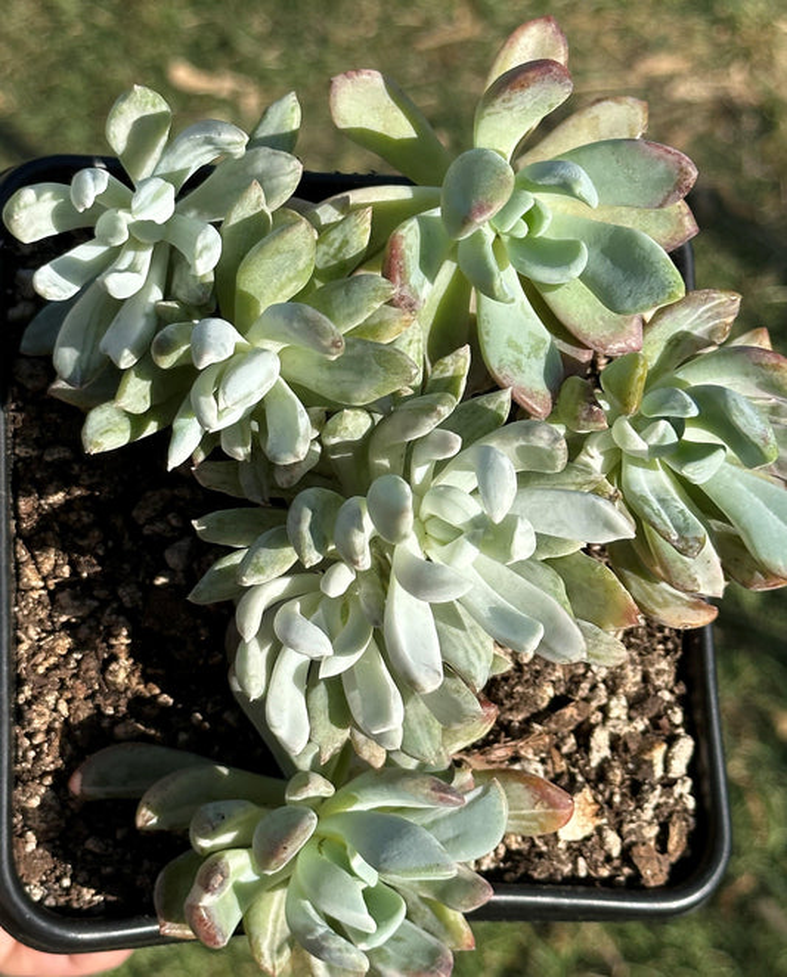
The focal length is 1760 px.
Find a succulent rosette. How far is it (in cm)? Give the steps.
Position in the image: (414, 576)
Endpoints: (236, 691), (573, 474)
Size in the image = sqrt((573 - 236)**2 + (691 - 474)**2) = 401 px
True size ~ 5.2 cm
Distance = focal length * true size / size in the image = 1760 * 5.2 / 401 = 22.8 cm
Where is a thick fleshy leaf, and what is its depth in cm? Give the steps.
Position in the image: (519, 349)
Endpoints: (502, 273), (544, 416)
Size in the image = sqrt((544 - 502)**2 + (416 - 273)**2) = 149 px
True size ~ 2.0 cm
Distance = focal length * true size / size in the image = 1760 * 2.0 / 149 = 23.6 cm
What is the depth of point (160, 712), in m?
0.270
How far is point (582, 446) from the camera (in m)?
0.245
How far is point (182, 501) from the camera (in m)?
0.279
